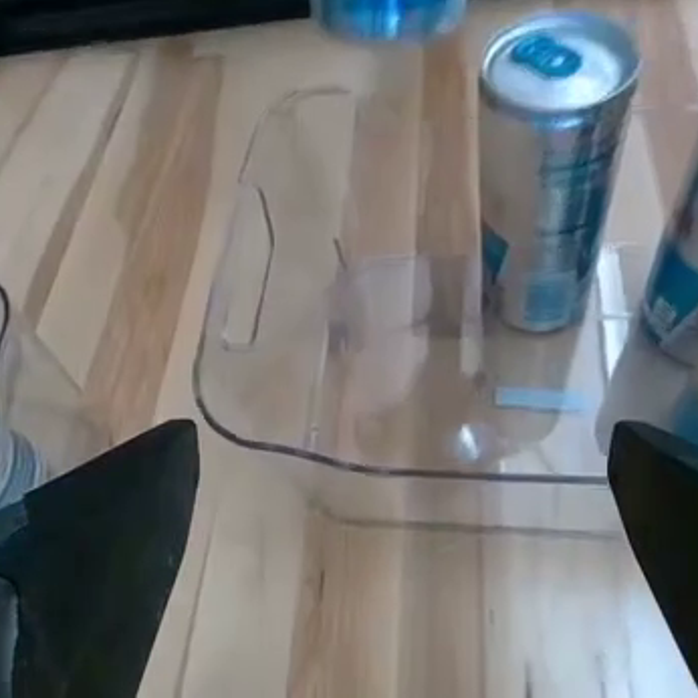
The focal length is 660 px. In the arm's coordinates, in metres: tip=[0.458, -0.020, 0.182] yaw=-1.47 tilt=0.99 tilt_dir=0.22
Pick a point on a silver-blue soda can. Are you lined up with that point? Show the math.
Silver-blue soda can: pixel (370, 5)
Where the gripper would land if it went straight down: (451, 656)
Offset right in the picture ≈ -0.004 m
Offset up in the picture ≈ 0.150 m
Picture right, in the arm's axes = (cos(yaw), sin(yaw)) = (cos(-1.47), sin(-1.47)) = (0.101, -0.995)
Picture up, in the arm's axes = (-sin(yaw), cos(yaw)) = (0.995, 0.101)
Move = offset right × picture right + offset up × picture up = -0.004 × (0.101, -0.995) + 0.150 × (0.995, 0.101) = (0.149, 0.019) m
New position = tip + move = (0.458, -0.020) + (0.149, 0.019) = (0.607, -0.001) m
Length of the move = √(0.149² + 0.019²) = 0.150 m
Lined up (within 0.02 m)? 0.150 ≥ 0.02, so no
